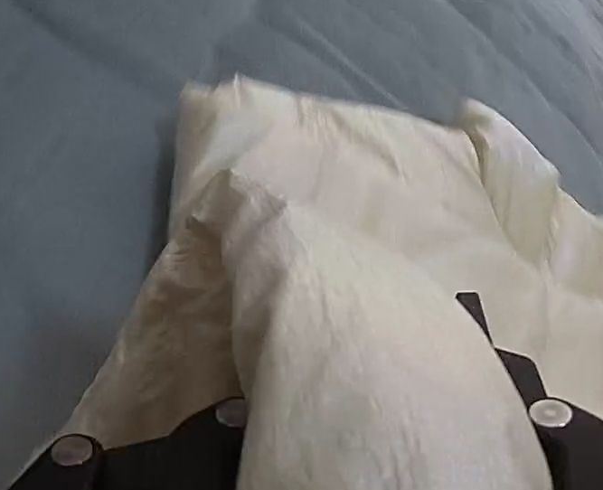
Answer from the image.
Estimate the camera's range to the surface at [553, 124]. It's 25.1 inches away.
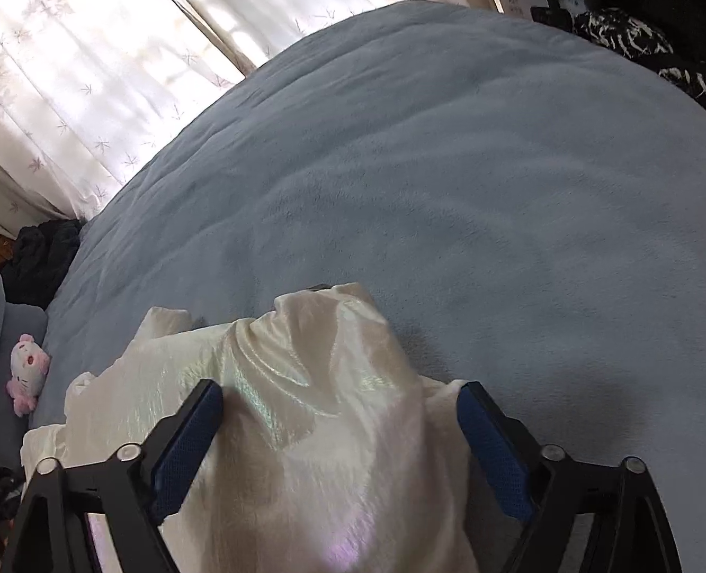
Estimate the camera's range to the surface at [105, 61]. It's 33.2 inches away.
